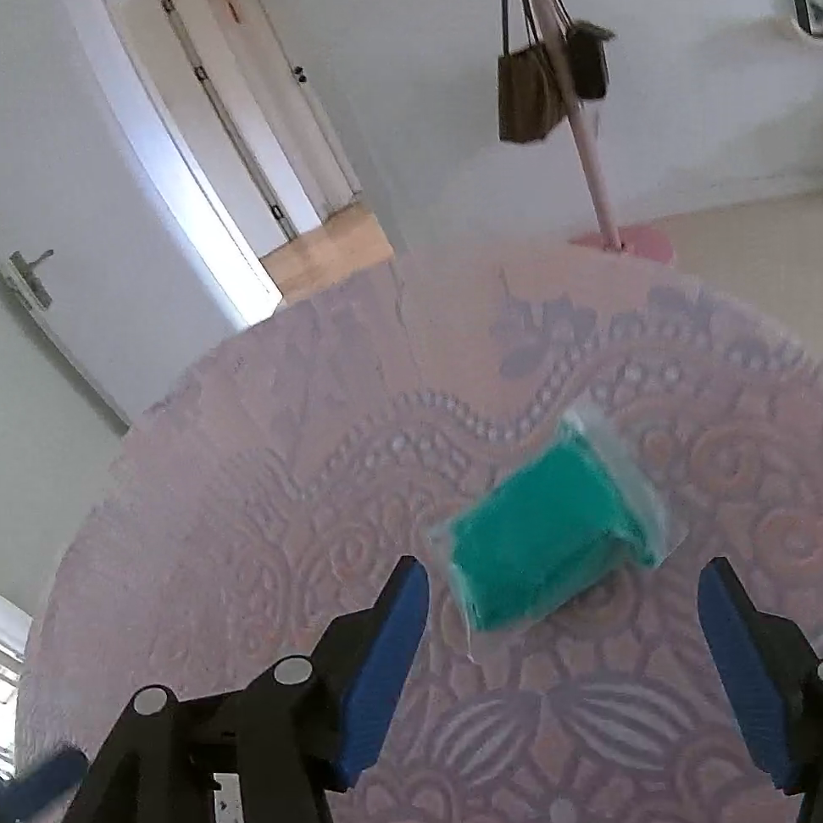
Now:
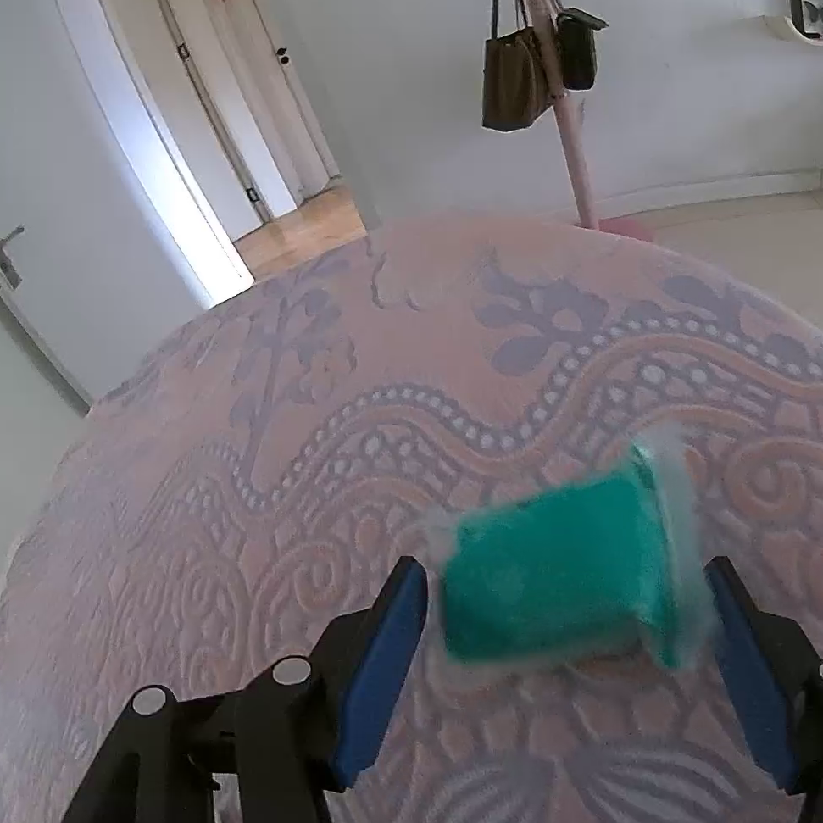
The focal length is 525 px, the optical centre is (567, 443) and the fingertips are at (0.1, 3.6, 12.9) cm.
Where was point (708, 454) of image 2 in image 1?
[675, 439]
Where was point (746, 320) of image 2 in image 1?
[716, 324]
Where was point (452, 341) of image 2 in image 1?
[465, 353]
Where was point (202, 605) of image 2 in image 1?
[249, 583]
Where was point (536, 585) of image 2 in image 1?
[527, 557]
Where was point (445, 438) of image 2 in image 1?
[458, 434]
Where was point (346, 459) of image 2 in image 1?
[375, 455]
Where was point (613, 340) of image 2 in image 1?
[600, 346]
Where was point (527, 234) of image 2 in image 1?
[531, 257]
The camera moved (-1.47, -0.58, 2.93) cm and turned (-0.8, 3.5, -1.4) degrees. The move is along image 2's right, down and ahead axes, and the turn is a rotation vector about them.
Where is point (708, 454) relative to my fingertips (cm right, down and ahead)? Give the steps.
Same point in image 1: (675, 439)
Lens distortion: small
Without the rotation = (675, 439) rotated by (0.8, -3.5, 1.4) degrees = (642, 434)
Shift in x = 642 − 708 = -66 px
Pixels from centre = 642 − 567 = 75 px
Depth = (focal length × move right − pixels from centre × move ahead) ÷ shift = (525 × (-1.47) − 75 × 2.93) ÷ (-66) = (-771.75 − 219.75) ÷ (-66) = -991.5 ÷ (-66) = 15.0 cm
Right of the camera = (x − centre x) × depth ÷ focal length = (708 − 567) × 15.0 ÷ 525 = 4.0 cm
Down from the camera = (y − centre y) × depth ÷ focal length = (454 − 443) × 15.0 ÷ 525 = 0.3 cm
From the fingertips = (right, down, depth) − fingertips = (4.0, 0.3, 15.0) − (0.1, 3.6, 12.9) = (3.9, -3.3, 2.1) cm
Would the fingertips close on that exact spot? no
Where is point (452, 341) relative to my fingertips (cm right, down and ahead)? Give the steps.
Same point in image 1: (465, 353)
Lens distortion: small
Without the rotation = (465, 353) rotated by (0.8, -3.5, 1.4) degrees = (433, 341)
Shift in x = 433 − 452 = -19 px
Pixels from centre = 433 − 567 = -134 px
Depth = (focal length × move right − pixels from centre × move ahead) ÷ shift = (525 × (-1.47) − (-134) × 2.93) ÷ (-19) = (-771.75 − (-392.62)) ÷ (-19) = -379.13 ÷ (-19) = 20.0 cm
Right of the camera ≈ -4.5 cm
Down from the camera ≈ -4.0 cm
From the fingertips = (right, down, depth) − fingertips = (-4.5, -4.0, 20.0) − (0.1, 3.6, 12.9) = (-4.6, -7.6, 7.1) cm
Would the fingertips close on that exact spot? no
